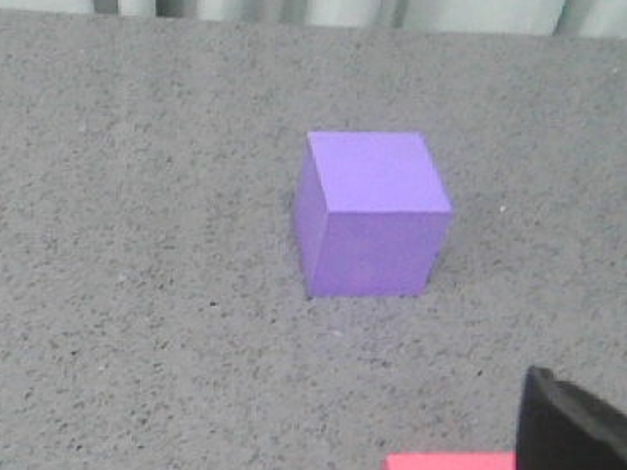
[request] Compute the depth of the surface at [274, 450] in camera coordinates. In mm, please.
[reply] About 361 millimetres.
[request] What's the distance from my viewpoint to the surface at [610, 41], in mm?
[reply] About 668 millimetres.
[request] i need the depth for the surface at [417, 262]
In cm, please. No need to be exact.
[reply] About 42 centimetres.
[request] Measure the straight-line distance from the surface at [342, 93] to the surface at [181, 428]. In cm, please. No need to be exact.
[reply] About 28 centimetres.
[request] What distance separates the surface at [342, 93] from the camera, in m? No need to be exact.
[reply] About 0.57 metres.
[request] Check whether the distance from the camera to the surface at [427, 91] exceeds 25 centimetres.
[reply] Yep.
